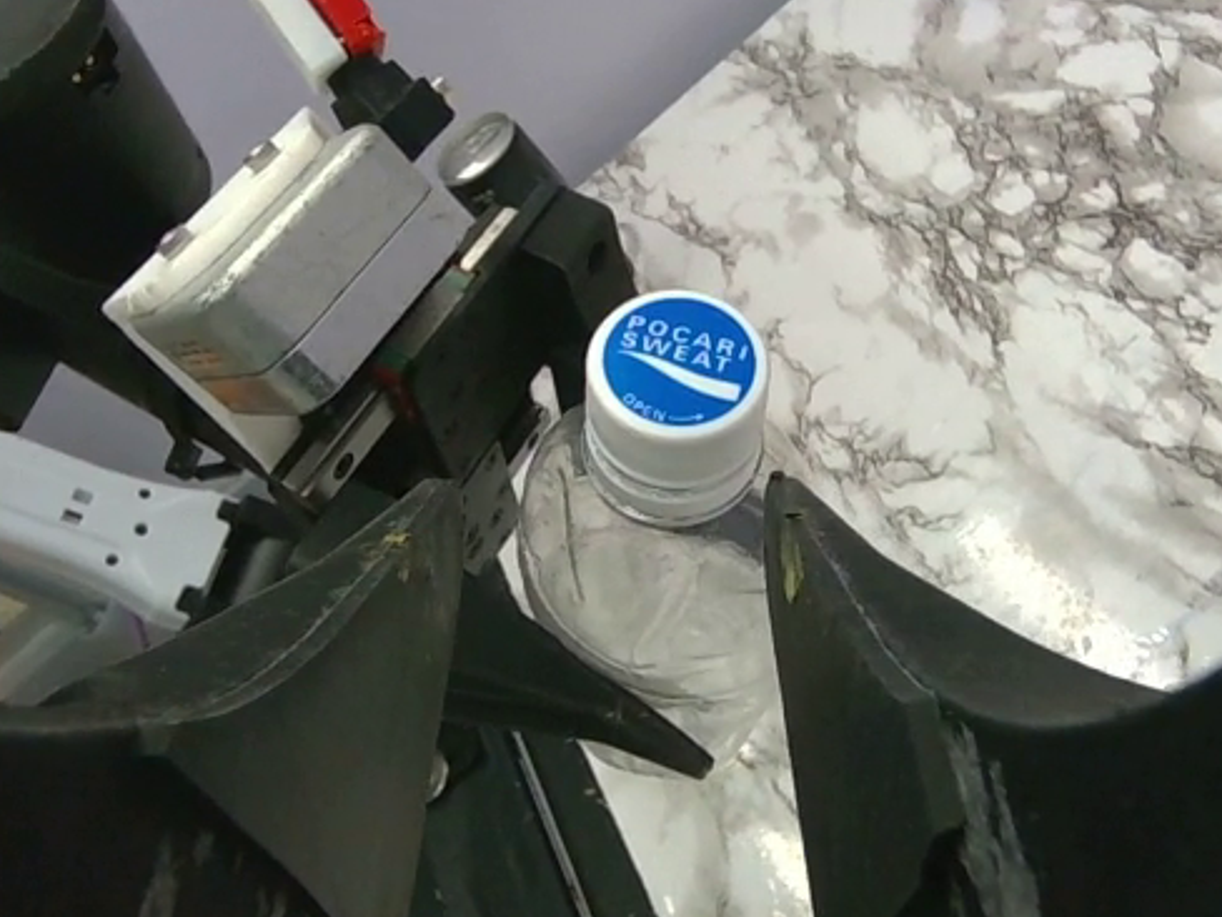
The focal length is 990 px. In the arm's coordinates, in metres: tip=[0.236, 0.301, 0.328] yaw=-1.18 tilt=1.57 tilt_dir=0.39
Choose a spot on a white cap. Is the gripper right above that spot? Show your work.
White cap: at (679, 369)
Going straight down, the gripper lands at: (1047, 898)
Error right in the image ≈ 0.014 m, ignoring height (the point only appears left of the landing spot because of the viewpoint)
Error up in the image ≈ 0.019 m
Image right, in the arm's axes = (cos(yaw), sin(yaw)) = (cos(-1.18), sin(-1.18)) = (0.381, -0.925)
Image up, in the arm's axes = (-sin(yaw), cos(yaw)) = (0.925, 0.381)
Move = error right × image right + error up × image up = 0.014 × (0.381, -0.925) + 0.019 × (0.925, 0.381) = (0.023, -0.006) m
New position = tip + move = (0.236, 0.301) + (0.023, -0.006) = (0.259, 0.295) m
Distance to move = √(0.023² + (-0.006)²) = 0.024 m
Lined up (within 0.02 m)? 0.024 ≥ 0.02, so no
